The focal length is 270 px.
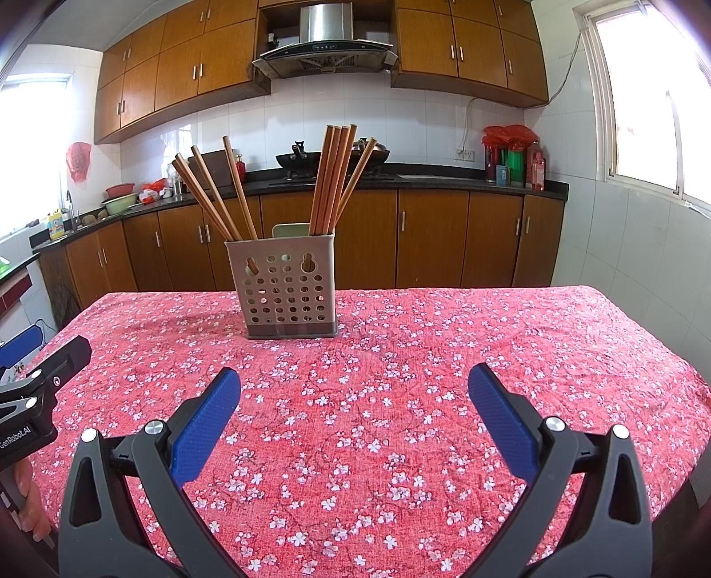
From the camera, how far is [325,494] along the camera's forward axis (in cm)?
17.0

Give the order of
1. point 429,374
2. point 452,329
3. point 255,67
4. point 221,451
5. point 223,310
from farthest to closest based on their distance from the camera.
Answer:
point 255,67
point 223,310
point 452,329
point 429,374
point 221,451

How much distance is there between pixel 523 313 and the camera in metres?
0.413

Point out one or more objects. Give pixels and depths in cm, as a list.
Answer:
- bunches (333,178): 25.6 cm

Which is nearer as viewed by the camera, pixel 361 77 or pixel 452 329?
pixel 452 329

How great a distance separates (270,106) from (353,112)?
633 millimetres

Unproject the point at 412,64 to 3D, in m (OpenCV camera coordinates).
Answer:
(0.352, -1.374, 1.236)

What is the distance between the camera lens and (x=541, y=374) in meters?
0.273

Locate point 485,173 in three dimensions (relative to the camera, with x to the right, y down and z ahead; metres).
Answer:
(1.017, -0.901, 1.843)

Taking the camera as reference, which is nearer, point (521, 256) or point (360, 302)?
point (360, 302)

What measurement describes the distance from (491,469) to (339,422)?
0.488 feet

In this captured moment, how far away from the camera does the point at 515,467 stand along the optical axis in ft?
0.199

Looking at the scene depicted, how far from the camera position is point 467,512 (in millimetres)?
144

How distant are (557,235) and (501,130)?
86.6cm

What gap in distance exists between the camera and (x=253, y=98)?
5.302 feet

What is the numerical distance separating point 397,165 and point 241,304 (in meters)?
1.834

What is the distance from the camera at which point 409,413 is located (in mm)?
248

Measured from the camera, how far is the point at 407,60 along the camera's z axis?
4.016 ft
